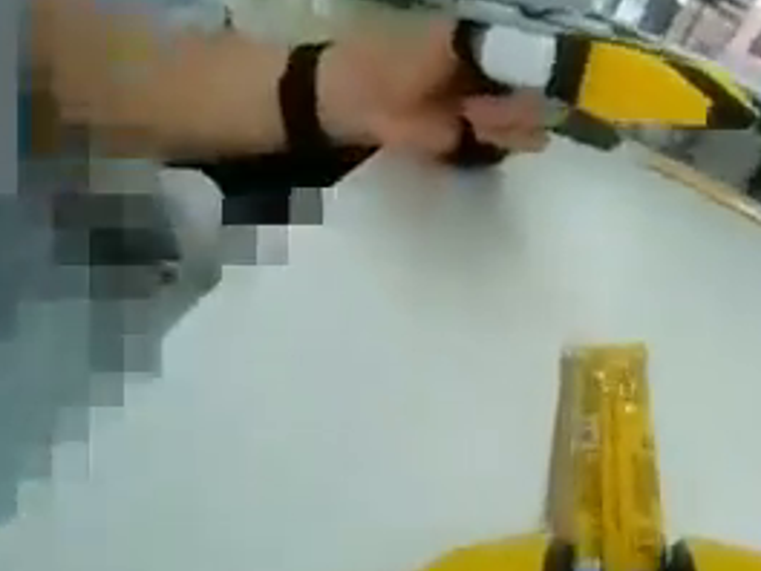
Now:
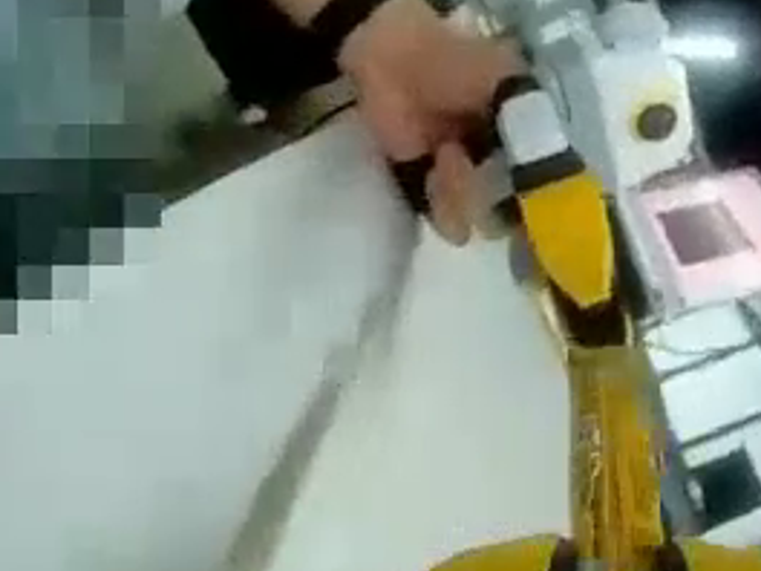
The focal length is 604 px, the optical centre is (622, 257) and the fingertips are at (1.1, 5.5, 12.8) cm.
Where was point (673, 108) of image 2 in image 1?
out of view
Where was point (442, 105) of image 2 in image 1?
[426, 89]
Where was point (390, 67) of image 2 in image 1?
[363, 102]
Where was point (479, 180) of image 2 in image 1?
[525, 106]
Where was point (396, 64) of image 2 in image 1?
[364, 97]
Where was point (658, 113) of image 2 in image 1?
out of view
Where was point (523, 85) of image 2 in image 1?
[473, 29]
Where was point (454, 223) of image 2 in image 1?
[532, 139]
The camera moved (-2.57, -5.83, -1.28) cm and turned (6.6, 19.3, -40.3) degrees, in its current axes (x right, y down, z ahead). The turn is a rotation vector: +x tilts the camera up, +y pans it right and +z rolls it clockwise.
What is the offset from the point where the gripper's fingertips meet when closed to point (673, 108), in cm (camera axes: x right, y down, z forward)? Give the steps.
In image 1: out of view, so can't triangulate
Depth ≈ 26.0 cm
Right of the camera ≈ 2.2 cm
Down from the camera ≈ -6.6 cm
Offset = (right, down, depth) - fingertips = (2.2, -6.6, 26.0) - (1.1, 5.5, 12.8) = (1.1, -12.1, 13.2) cm
Between the fingers? no
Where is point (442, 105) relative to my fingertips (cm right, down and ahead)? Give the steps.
In image 1: (426, 89)
Lens distortion: significant, but it mostly cancels in the depth
Corrected for the turn = (426, 89) rotated by (-6.6, -19.3, 40.3) degrees = (357, -28)
Parallax in y = -28 - 105 = -133 px
Pixels from centre = -28 - 257 = -285 px
Depth = (focal length · move down - pixels from centre · move ahead) / parallax = (604 · (-5.83) - (-285) · (-1.28)) / (-133) = (-3521.32 - 364.8) / (-133) = -3886.12 / (-133) = 29.2 cm
Right of the camera ≈ -9.2 cm
Down from the camera ≈ -7.8 cm
Offset = (right, down, depth) - fingertips = (-9.2, -7.8, 29.2) - (1.1, 5.5, 12.8) = (-10.3, -13.3, 16.4) cm
Between the fingers? no
